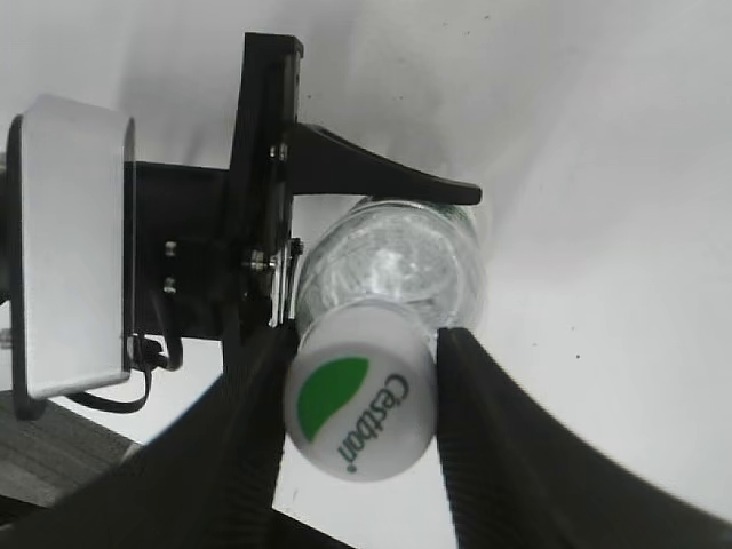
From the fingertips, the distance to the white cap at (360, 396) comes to 17 millimetres.
